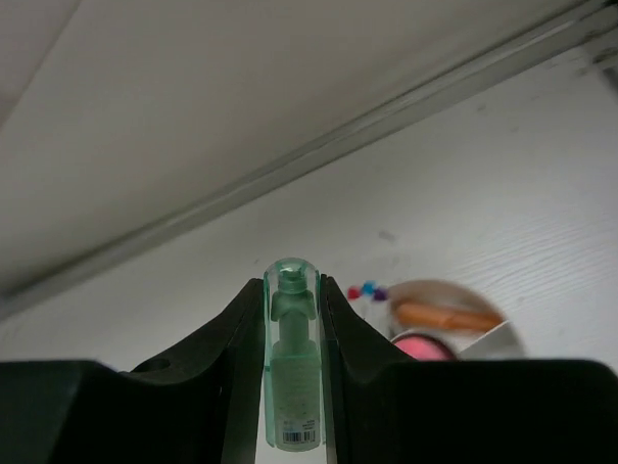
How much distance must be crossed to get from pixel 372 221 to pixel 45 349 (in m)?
0.545

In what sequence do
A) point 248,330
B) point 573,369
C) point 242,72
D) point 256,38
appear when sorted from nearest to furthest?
point 573,369
point 248,330
point 256,38
point 242,72

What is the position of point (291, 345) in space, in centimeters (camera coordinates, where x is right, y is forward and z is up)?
(-0.5, 11.9, -3.4)

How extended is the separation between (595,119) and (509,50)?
128 mm

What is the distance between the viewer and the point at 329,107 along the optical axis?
0.485 meters

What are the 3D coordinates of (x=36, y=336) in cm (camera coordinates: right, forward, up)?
(-43.7, 63.8, -16.8)

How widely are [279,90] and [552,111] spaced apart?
28.5 centimetres

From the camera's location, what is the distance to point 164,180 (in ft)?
1.692

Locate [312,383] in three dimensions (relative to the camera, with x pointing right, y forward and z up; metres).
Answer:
(0.001, 0.116, -0.044)

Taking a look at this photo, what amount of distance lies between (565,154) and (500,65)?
0.437ft

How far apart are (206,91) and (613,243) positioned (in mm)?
408

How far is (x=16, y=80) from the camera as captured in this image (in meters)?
0.328

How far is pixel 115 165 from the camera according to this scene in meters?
0.461

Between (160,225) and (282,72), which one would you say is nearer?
(282,72)

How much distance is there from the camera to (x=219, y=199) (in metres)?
0.564

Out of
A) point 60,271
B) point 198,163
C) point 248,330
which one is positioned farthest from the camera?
point 60,271

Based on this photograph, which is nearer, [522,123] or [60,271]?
[522,123]

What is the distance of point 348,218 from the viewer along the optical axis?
0.473m

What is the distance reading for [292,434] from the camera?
0.112m

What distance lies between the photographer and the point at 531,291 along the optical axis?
37.3 centimetres

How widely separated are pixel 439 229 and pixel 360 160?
5.09 inches

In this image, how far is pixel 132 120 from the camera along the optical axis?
0.407 metres

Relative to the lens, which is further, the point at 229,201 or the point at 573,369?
the point at 229,201
